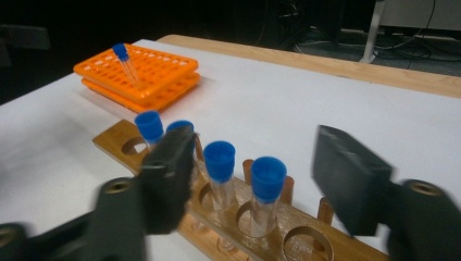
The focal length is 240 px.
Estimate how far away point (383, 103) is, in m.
0.32
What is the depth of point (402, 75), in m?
0.39
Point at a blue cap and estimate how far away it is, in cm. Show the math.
Pixel: (268, 166)
Endpoints: (269, 157), (269, 202)
Apparent size = 202 - 157 = 45 px
Real size ~ 2.1 cm
Depth = focal length * real size / apparent size = 240 * 2.1 / 45 = 11.2 cm
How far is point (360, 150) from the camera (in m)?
0.07
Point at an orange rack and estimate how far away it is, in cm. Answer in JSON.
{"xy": [169, 76], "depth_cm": 36.8}
